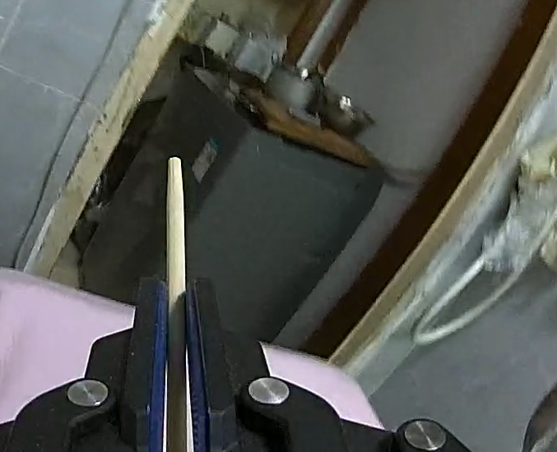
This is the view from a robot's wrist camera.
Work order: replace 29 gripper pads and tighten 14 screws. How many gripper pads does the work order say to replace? The work order says to replace 29 gripper pads.
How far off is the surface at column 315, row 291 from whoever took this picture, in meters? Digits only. 1.519
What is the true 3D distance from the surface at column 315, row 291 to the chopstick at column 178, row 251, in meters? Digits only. 1.409
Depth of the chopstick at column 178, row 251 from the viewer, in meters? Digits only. 0.129
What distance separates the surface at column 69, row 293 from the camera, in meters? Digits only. 0.423
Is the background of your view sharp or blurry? The background is rather blurry and grainy.
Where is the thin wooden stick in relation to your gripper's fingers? The thin wooden stick is held upright between your gripper's two fingers.
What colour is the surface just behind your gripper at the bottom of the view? Pale pink.
